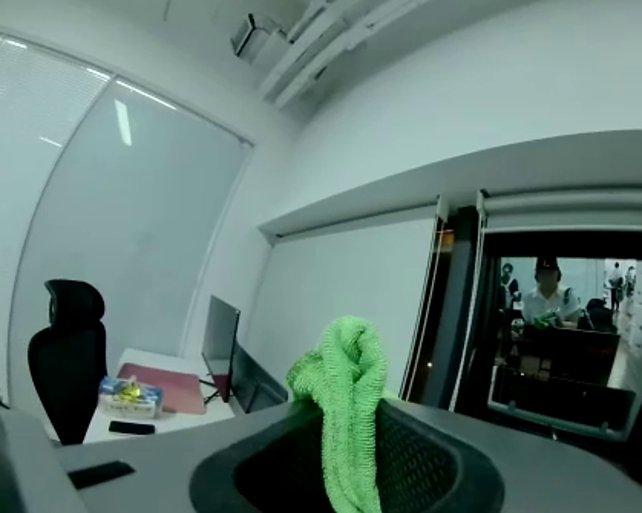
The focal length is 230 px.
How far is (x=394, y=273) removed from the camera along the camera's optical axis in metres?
0.771

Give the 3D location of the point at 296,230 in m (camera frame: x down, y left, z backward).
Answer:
(-0.172, 0.161, -1.535)

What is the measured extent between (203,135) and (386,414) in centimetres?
198.8

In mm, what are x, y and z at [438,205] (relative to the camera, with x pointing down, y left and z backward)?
(-179, -391, -716)

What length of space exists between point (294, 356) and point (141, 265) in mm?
1153

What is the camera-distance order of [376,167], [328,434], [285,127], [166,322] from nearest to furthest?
[328,434], [376,167], [166,322], [285,127]

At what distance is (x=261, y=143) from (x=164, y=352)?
168.1 cm

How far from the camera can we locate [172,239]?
1451mm

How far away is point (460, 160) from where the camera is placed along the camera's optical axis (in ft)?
1.799

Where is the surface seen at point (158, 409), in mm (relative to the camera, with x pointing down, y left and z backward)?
(510, 593, -635)

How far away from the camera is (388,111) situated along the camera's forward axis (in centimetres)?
94.1

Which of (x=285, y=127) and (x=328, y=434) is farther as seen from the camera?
(x=285, y=127)

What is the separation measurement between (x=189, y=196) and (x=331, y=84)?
1.570 metres

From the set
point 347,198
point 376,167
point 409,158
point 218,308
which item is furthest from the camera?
point 218,308

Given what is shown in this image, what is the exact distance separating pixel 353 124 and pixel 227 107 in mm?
1129

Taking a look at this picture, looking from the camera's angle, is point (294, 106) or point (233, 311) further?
point (294, 106)

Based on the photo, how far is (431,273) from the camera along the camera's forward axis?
2.218ft

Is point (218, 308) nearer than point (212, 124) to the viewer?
Yes

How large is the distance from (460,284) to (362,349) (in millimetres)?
687

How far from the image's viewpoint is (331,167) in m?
1.119

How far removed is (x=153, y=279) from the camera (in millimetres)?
1365

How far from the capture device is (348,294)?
916mm

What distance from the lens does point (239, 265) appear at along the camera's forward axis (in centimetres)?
165.0
